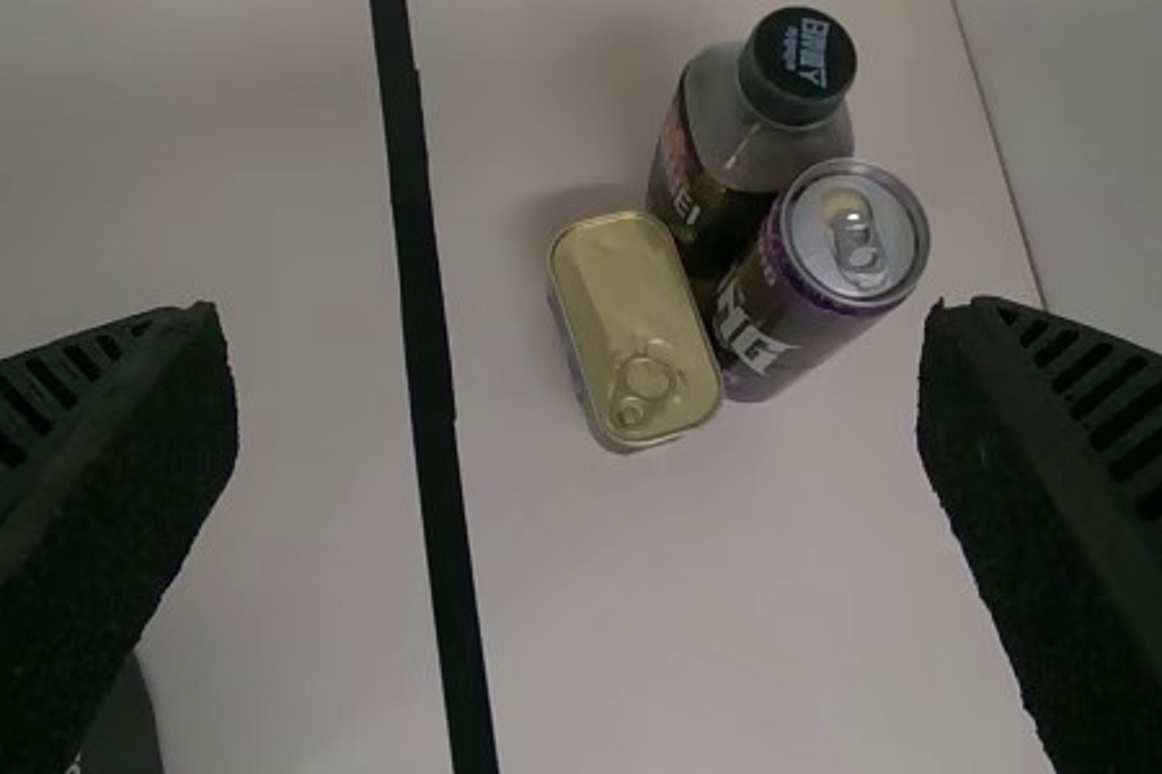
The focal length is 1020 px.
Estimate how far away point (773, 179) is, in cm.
38.5
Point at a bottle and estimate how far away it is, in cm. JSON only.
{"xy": [760, 112], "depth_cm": 36.5}
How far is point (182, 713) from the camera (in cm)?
39.8
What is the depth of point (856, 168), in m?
0.360
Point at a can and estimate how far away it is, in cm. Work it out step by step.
Position in the image: (835, 259)
Edge pixels: (760, 236), (859, 334)
Size in the image = sqrt((859 - 760)^2 + (334 - 236)^2) = 139 px
Physical size: about 4.9 cm
Distance from the camera = focal length * physical size / size in the image = 1020 * 4.9 / 139 = 36.0 cm
